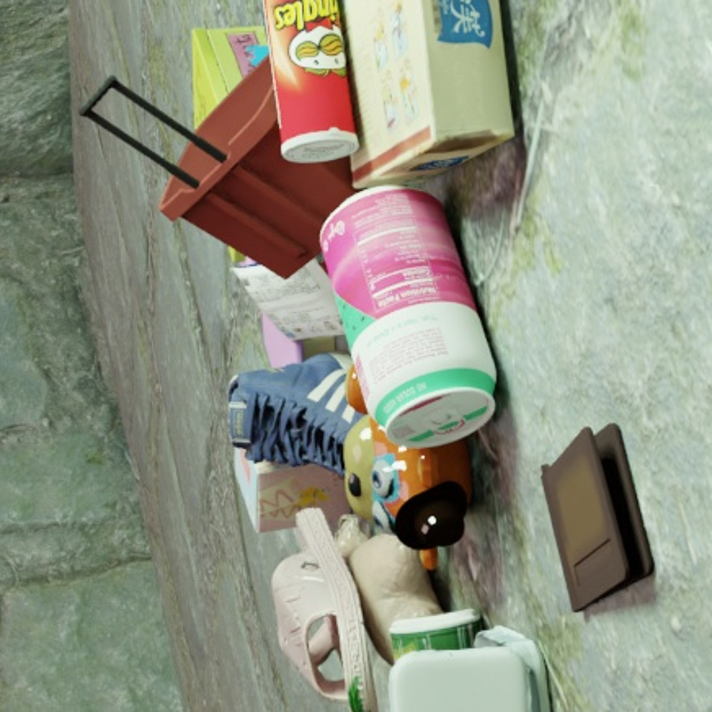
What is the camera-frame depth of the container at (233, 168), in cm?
109.1
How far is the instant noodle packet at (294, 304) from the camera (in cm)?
130.6
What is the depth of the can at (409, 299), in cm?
100.3
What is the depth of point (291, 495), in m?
1.384
